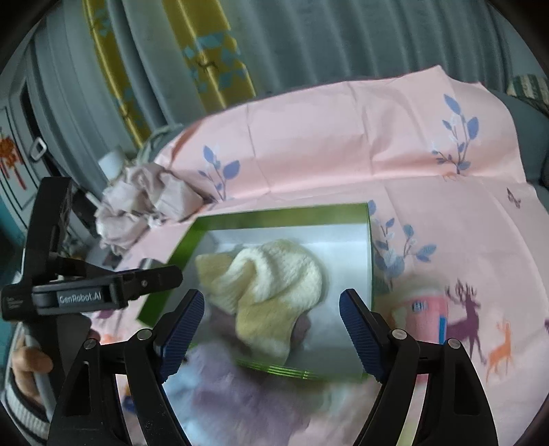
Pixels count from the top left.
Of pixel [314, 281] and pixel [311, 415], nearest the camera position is pixel [311, 415].
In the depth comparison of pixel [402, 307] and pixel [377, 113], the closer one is pixel [402, 307].
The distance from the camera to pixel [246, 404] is 11.7 centimeters.
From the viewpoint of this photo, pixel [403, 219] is 28.8 centimeters away.
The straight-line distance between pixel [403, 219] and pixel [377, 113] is 23.6 centimeters.
